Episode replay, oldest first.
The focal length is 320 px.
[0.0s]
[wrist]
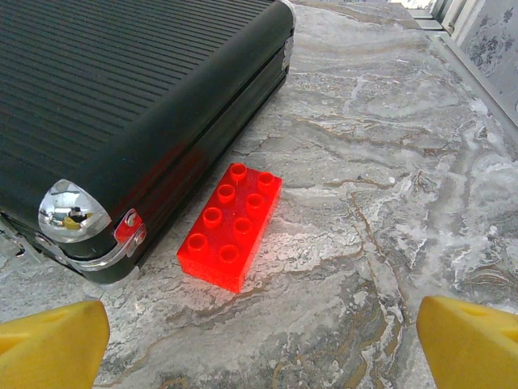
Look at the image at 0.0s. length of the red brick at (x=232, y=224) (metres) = 0.065
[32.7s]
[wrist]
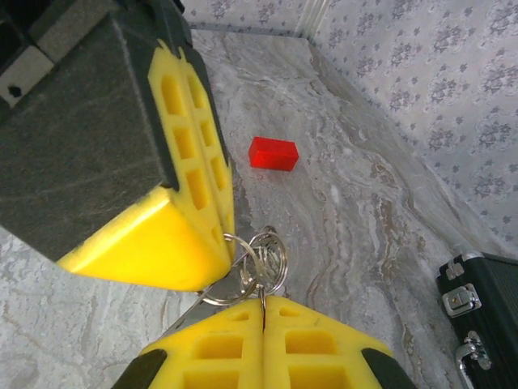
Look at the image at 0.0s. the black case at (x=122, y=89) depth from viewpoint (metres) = 0.139
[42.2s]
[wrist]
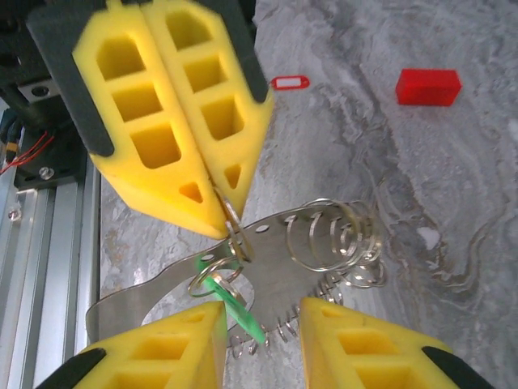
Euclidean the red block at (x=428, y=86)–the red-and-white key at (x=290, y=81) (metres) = 0.160
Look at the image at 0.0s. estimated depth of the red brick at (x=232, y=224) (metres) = 0.153
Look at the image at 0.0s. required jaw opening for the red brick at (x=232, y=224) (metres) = 0.032
